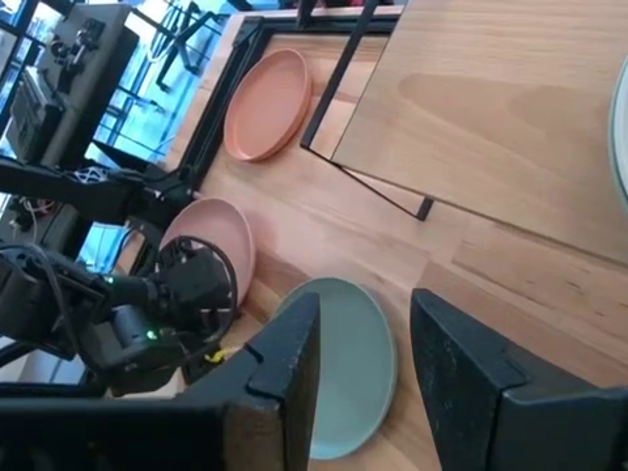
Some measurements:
Camera-to-surface at 262,423 range in centimeters? No need to be exact. Reply in plain English.

Roughly 5 centimetres from the viewpoint.

Camera-to-surface at 310,223 range in centimeters? No need to be exact. Reply in plain English.

Roughly 55 centimetres from the viewpoint.

Camera-to-surface at 276,128 range in centimeters? No need to be exact. Reply in plain English.

Roughly 65 centimetres from the viewpoint.

Camera-to-surface at 104,211 range in centimeters? No need to be exact. Reply in plain English.

Roughly 66 centimetres from the viewpoint.

Camera-to-surface at 300,268 range in centimeters? No need to be exact. Reply in plain English.

Roughly 54 centimetres from the viewpoint.

Camera-to-surface at 397,130 range in centimeters? No need to be exact. Reply in plain English.

Roughly 30 centimetres from the viewpoint.

